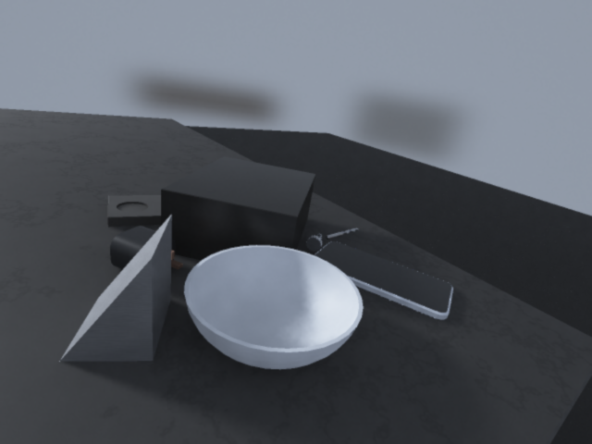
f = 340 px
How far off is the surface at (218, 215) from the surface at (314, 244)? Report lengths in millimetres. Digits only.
133
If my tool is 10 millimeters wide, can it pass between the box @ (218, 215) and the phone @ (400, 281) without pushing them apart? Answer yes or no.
yes
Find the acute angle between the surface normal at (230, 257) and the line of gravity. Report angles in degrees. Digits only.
76
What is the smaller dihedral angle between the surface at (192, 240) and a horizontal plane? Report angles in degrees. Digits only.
90
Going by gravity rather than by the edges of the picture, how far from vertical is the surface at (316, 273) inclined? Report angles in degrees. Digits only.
23
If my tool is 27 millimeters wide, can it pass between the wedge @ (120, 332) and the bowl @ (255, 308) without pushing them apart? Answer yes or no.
no
